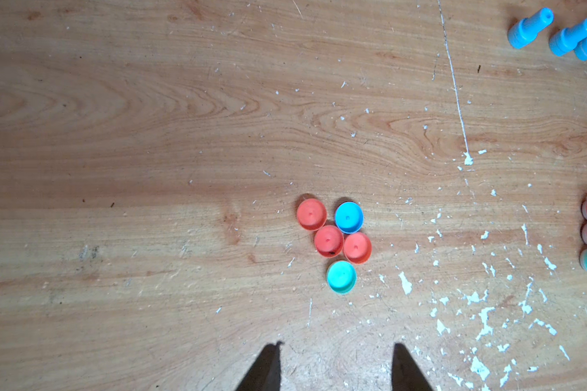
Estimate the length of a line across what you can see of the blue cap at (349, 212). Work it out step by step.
Physical span: about 2.7 cm
Edge pixels: (349, 201), (349, 233)
Span in pixels = 233 - 201 = 32 px
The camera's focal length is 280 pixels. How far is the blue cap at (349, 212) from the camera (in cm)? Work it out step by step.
Depth = focal length * physical span / span in pixels = 280 * 2.7 / 32 = 23.6 cm
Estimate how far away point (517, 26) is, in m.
0.31
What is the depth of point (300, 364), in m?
0.23
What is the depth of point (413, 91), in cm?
28.6
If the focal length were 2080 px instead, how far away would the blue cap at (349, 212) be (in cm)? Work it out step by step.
Depth = focal length * physical span / span in pixels = 2080 * 2.7 / 32 = 175.5 cm
